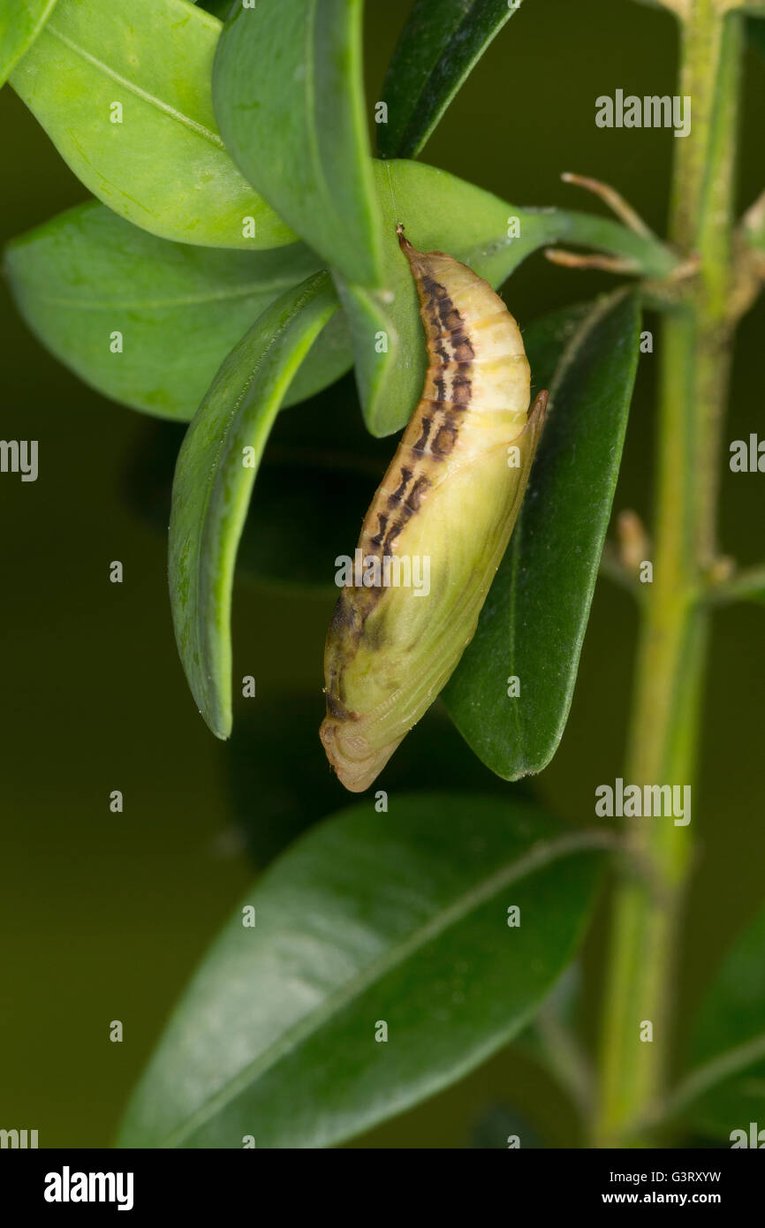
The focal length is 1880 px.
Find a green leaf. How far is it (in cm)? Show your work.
Position in the image: (550, 545)
Opposite edges: (499, 774), (620, 291)
Size in the image = √((620 - 499)² + (774 - 291)²) = 498 px
Actual size ≈ 1.9 cm
Distance from the camera = focal length · actual size / size in the image = 1880 · 1.9 / 498 = 7.2 cm
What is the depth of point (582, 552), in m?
0.07
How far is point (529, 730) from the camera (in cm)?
7.1
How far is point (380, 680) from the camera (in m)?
0.07
